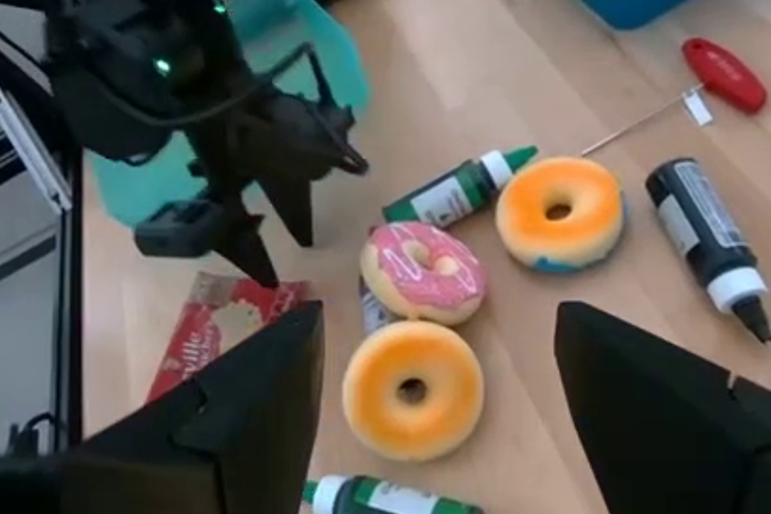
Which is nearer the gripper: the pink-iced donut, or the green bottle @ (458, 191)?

pink-iced donut

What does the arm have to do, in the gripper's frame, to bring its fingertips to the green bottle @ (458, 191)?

right 3.6 cm, down 7.7 cm, forward 32.1 cm

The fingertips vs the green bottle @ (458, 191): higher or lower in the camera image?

lower

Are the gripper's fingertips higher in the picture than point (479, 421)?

yes

